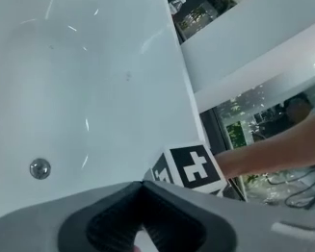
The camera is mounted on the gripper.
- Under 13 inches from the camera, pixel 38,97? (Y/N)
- N
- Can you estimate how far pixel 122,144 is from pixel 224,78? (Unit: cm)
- It's about 38.2 centimeters.
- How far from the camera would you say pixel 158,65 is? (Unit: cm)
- That's 45.9 centimeters.
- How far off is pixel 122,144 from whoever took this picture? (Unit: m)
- Somewhere near 0.480 meters.
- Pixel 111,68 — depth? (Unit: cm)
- Roughly 59.0 centimeters.
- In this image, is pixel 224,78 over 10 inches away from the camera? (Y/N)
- Y
